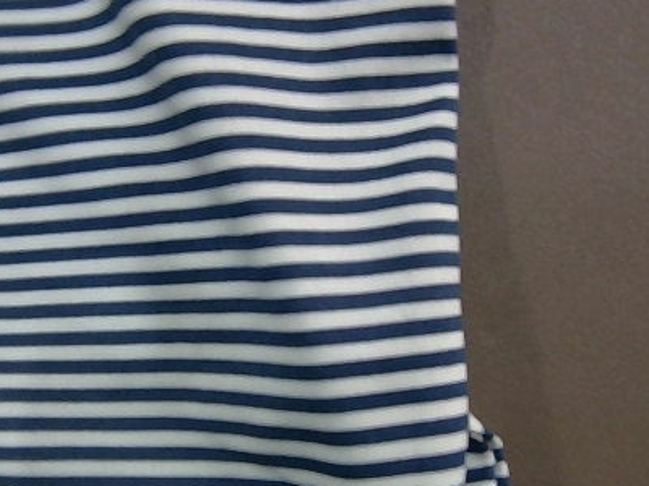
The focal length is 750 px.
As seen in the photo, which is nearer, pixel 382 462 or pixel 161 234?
pixel 382 462

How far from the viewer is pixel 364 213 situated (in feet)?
0.496

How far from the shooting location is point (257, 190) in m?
0.150

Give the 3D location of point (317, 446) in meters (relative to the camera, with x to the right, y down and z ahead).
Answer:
(-0.001, 0.040, 0.145)

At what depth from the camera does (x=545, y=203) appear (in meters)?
0.155

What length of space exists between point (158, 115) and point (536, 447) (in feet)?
0.346

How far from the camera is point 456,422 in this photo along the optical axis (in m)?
0.141

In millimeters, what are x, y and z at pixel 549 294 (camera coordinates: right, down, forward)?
(47, 11, 155)

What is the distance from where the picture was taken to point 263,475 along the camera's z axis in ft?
0.496

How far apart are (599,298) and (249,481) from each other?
0.081 metres

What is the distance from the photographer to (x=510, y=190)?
15.7 cm

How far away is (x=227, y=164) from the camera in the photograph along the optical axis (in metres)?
0.152

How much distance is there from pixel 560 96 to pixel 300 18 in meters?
0.056

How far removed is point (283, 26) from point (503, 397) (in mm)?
90

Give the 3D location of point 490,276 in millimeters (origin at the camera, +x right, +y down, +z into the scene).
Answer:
(35, 7, 157)

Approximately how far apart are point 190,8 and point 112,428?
8.9 cm

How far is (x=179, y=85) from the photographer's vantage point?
0.512 feet

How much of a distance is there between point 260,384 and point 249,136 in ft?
0.163

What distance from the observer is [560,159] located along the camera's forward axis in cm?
15.5
